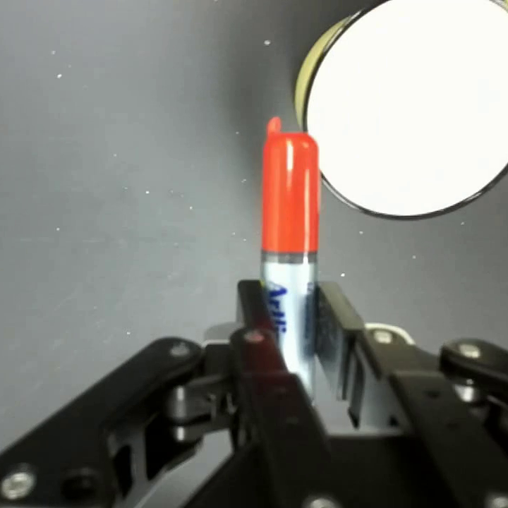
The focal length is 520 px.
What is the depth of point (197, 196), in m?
0.331
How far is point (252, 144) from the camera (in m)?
0.316
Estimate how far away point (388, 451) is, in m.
0.092
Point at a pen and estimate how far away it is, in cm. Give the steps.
Location: (291, 185)
Edges: (261, 256), (316, 257)
Apparent size = √((316 − 261)² + (257 − 256)²) = 55 px
Physical size ≈ 1.7 cm
Distance from the camera = focal length × physical size ÷ apparent size = 520 × 1.7 ÷ 55 = 16.1 cm
